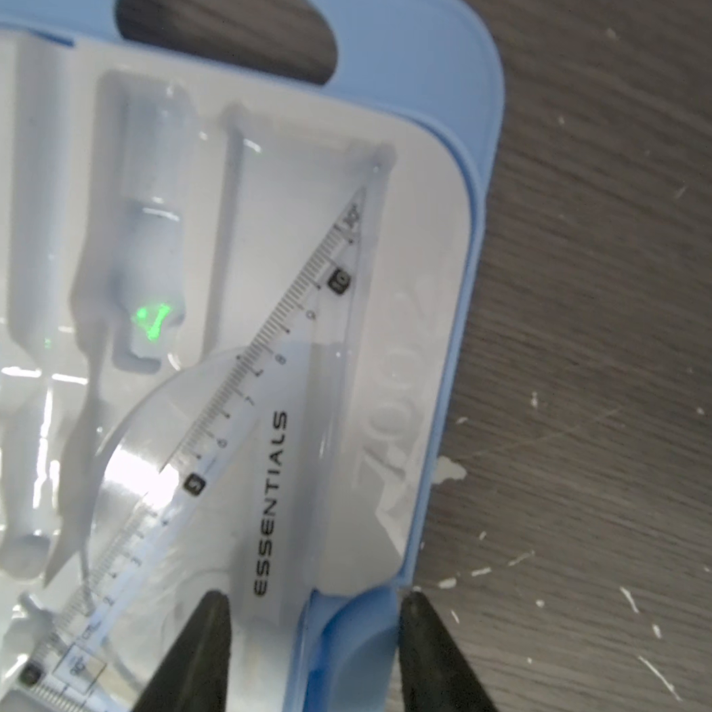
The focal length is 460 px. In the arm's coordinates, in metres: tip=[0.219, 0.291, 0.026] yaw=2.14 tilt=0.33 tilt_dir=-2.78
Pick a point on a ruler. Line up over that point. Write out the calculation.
Ruler: at (60, 673)
Where the gripper would land: (332, 612)
Offset right in the picture ≈ -0.054 m
Offset up in the picture ≈ -0.009 m
Picture right, in the arm's axes = (cos(yaw), sin(yaw)) = (cos(2.14), sin(2.14)) = (-0.539, 0.842)
Picture up, in the arm's axes = (-sin(yaw), cos(yaw)) = (-0.842, -0.539)
Move = offset right * picture right + offset up * picture up = -0.054 * (-0.539, 0.842) + (-0.009) * (-0.842, -0.539) = (0.037, -0.041) m
Target = tip + move = (0.219, 0.291) + (0.037, -0.041) = (0.256, 0.250) m
Distance to move = sqrt(0.037^2 + (-0.041)^2) = 0.055 m
Lined up to begin with (within 0.02 m)? 0.055 >= 0.02, so no
